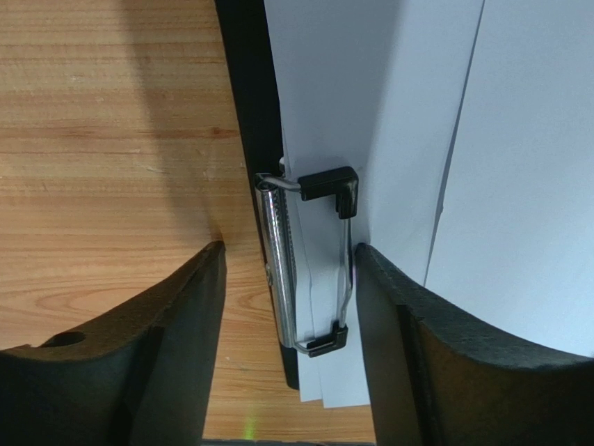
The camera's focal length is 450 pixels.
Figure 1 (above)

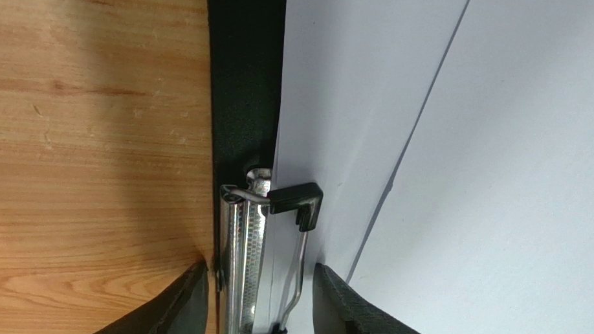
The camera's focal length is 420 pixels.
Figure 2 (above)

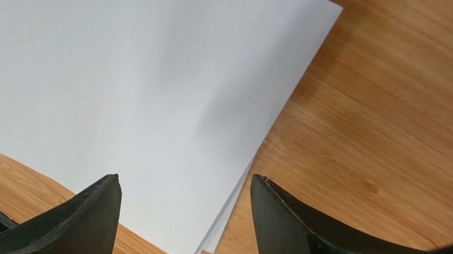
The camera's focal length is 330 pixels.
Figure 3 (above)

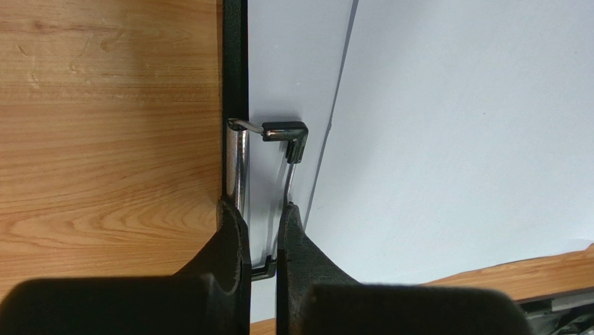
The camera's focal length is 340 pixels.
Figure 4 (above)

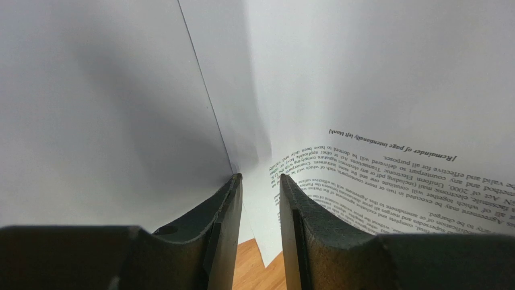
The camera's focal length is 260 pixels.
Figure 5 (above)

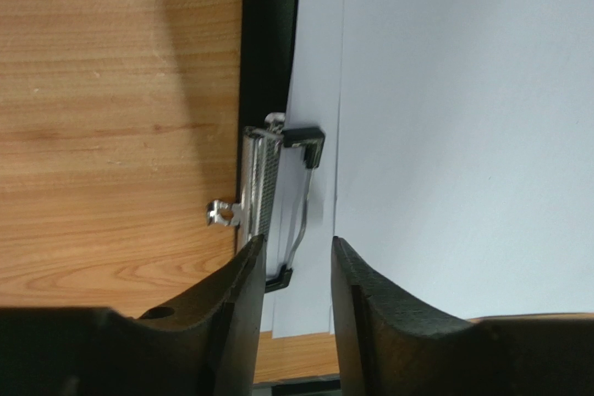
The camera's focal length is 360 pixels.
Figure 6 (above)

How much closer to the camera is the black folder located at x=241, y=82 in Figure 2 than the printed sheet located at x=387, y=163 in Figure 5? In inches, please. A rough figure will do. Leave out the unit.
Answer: 2
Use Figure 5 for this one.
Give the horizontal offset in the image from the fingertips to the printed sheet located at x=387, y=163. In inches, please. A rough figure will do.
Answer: 3 to the right
